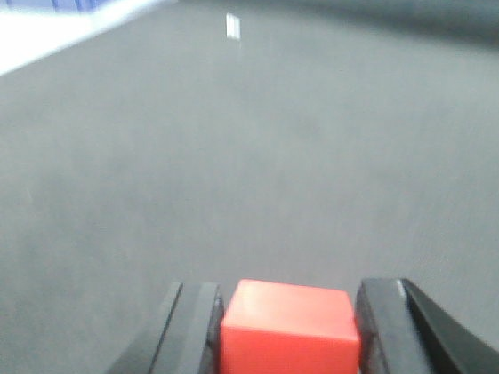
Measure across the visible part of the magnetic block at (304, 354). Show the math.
Actual size: about 3.1 cm
Edge pixels: (221, 347), (358, 359)
Size in pixels = sqrt((358 - 221)^2 + (359 - 347)^2) = 138 px
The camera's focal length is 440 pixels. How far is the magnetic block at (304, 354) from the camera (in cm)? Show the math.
Depth = focal length * actual size / size in pixels = 440 * 3.1 / 138 = 9.9 cm
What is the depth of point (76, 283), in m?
0.403
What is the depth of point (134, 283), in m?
0.403
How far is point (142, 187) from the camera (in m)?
0.509
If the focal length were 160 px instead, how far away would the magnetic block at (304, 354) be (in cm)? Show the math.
Depth = focal length * actual size / size in pixels = 160 * 3.1 / 138 = 3.6 cm
